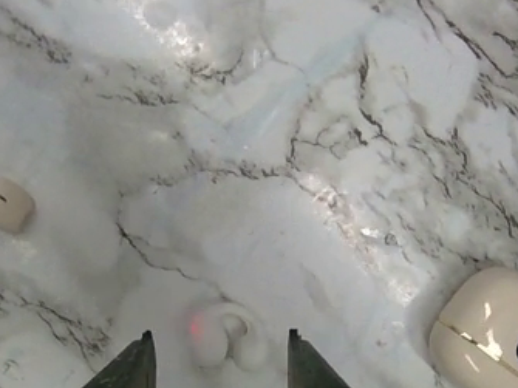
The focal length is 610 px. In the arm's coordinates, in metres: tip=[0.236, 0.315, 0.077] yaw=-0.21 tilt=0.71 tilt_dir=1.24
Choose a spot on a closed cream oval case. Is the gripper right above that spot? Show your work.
Closed cream oval case: pixel (512, 343)
Spot straight below the gripper: (209, 302)
Offset right in the image ≈ 0.099 m
Offset up in the image ≈ -0.013 m
Image right, in the arm's axes = (cos(yaw), sin(yaw)) = (cos(-0.21), sin(-0.21)) = (0.978, -0.208)
Image up, in the arm's axes = (-sin(yaw), cos(yaw)) = (0.208, 0.978)
Move = offset right × image right + offset up × image up = 0.099 × (0.978, -0.208) + (-0.013) × (0.208, 0.978) = (0.094, -0.033) m
Target = tip + move = (0.236, 0.315) + (0.094, -0.033) = (0.330, 0.282) m
Distance to move = √(0.094² + (-0.033)²) = 0.100 m
Lined up (within 0.02 m)? 0.100 ≥ 0.02, so no
